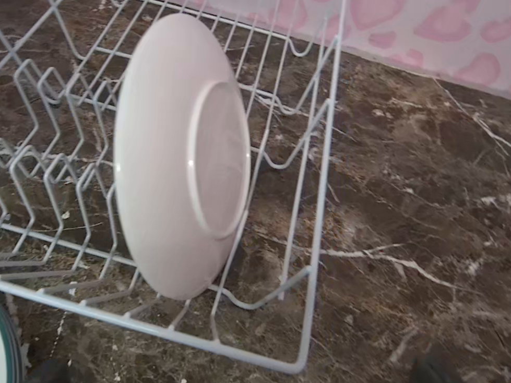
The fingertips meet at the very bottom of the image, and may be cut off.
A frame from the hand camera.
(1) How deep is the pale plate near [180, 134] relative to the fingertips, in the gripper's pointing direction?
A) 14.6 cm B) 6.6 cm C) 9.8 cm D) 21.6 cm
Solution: A
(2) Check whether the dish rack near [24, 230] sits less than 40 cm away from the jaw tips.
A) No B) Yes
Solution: B
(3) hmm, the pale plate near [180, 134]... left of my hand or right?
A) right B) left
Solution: B
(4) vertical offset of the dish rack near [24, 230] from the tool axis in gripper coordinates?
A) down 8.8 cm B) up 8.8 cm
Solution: A
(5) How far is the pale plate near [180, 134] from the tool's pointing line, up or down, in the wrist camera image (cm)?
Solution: Up 1.1 cm.
